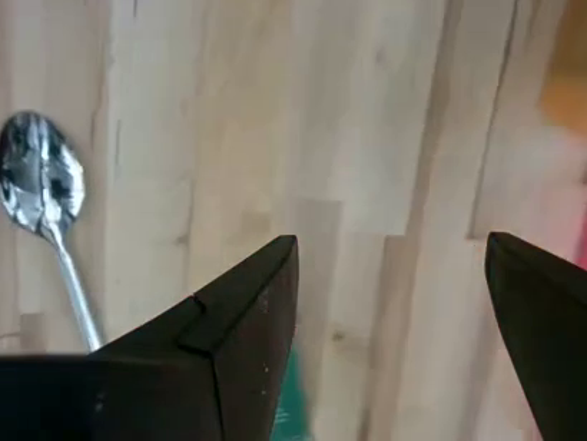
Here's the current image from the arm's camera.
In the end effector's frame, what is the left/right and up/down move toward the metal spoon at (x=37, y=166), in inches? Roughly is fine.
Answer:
7 inches left, 1 inch down
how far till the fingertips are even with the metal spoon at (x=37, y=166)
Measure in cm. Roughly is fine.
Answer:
approx. 13 centimeters
